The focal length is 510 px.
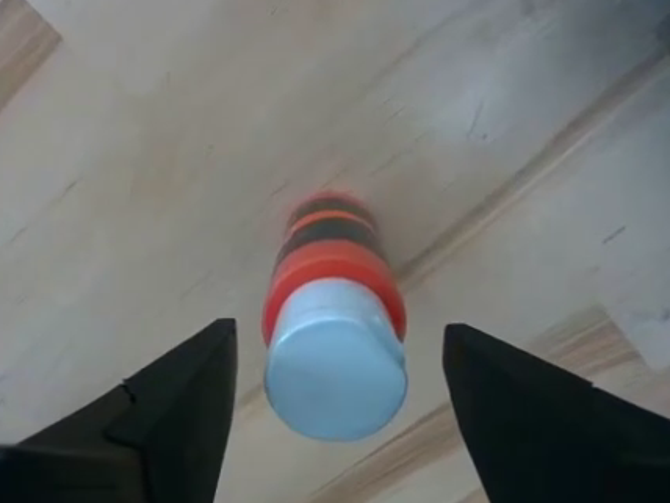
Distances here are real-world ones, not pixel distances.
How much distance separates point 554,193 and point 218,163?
0.120 m

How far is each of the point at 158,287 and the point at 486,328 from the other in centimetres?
12.8

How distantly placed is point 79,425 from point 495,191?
15.8 centimetres

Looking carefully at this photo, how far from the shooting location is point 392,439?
0.217 meters

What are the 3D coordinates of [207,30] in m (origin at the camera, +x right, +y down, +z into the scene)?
(-0.043, -0.074, 0.166)

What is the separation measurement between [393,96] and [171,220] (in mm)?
91

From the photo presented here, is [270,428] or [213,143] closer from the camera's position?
[213,143]

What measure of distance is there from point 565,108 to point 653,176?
0.132 feet

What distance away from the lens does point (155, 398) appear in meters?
0.069

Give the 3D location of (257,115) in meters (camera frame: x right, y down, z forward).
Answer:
(-0.027, -0.047, 0.175)

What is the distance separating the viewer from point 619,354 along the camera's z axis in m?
0.205

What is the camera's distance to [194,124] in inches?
6.89

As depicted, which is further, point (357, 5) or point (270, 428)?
point (270, 428)

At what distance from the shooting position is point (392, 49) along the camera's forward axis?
169mm

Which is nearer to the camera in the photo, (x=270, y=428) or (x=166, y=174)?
(x=166, y=174)

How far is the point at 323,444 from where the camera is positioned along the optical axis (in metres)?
0.217

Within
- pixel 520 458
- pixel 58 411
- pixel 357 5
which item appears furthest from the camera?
pixel 58 411

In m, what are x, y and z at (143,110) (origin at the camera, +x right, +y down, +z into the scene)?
(-0.068, -0.049, 0.173)

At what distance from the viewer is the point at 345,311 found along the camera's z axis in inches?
3.71

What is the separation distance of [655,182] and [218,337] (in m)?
0.166

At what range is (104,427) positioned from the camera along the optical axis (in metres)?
0.061

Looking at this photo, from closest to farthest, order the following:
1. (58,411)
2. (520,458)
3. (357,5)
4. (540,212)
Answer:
(520,458) < (357,5) < (540,212) < (58,411)

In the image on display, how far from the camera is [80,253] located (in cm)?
18.9
